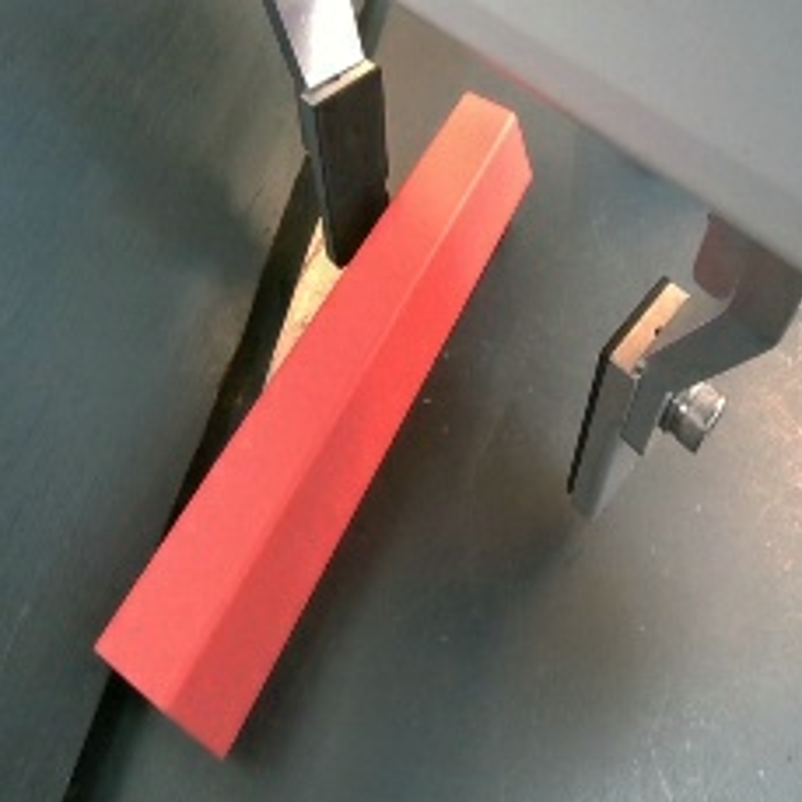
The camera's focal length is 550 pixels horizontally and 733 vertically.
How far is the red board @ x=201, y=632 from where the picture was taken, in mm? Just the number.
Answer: 100
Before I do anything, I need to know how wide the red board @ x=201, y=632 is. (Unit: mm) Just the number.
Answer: 29
